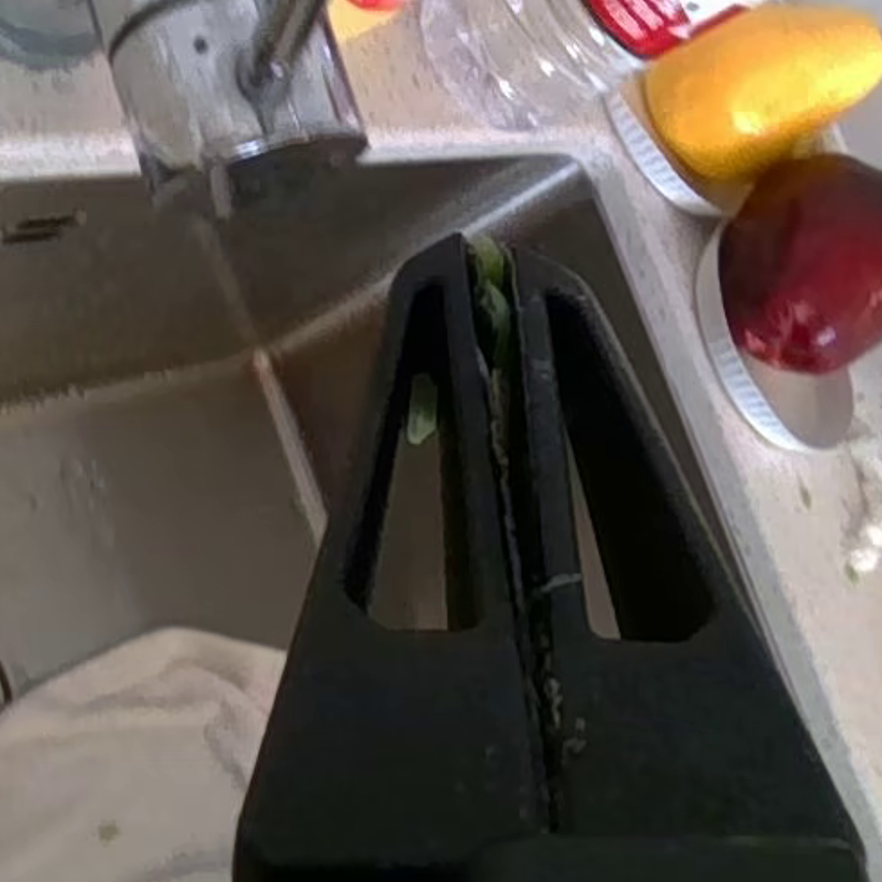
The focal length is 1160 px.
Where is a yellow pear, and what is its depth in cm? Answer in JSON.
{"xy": [780, 69], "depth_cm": 46.3}
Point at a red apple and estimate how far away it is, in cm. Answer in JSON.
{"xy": [828, 231], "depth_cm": 45.2}
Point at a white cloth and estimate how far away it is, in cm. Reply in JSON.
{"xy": [91, 830], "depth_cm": 45.9}
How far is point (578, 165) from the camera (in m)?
0.461
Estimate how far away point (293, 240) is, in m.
0.446
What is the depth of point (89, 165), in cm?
31.0
